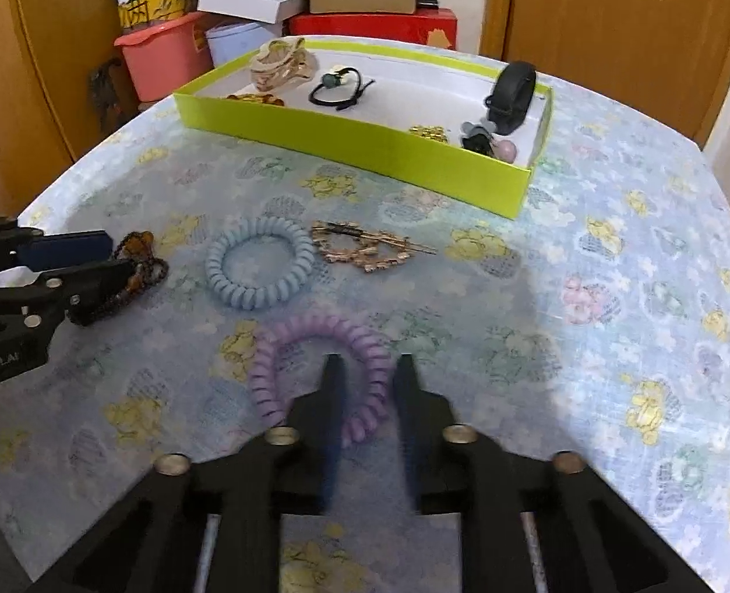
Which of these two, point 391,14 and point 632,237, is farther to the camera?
point 391,14

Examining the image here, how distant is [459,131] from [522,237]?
105 mm

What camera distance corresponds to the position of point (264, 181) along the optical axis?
0.20m

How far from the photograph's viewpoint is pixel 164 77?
2.153 feet

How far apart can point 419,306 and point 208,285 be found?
95mm

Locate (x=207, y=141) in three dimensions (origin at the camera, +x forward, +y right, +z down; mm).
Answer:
(233, -120, -115)

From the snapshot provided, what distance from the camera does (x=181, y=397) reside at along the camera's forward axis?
123mm

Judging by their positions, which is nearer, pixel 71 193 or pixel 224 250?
pixel 224 250

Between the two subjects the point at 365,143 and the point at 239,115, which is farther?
the point at 239,115

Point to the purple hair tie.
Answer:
(323, 370)

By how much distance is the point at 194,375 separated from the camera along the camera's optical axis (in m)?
0.13

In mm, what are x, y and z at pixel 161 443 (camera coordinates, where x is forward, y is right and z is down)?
(112, -76, 57)

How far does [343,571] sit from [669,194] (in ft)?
1.05

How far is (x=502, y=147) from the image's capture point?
197 millimetres

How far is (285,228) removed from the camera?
6.73 inches

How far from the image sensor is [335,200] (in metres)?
0.19

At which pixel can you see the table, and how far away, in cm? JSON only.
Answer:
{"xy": [631, 265], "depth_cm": 15.8}

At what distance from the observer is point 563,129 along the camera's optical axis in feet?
0.81

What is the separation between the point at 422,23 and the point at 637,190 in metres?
0.69
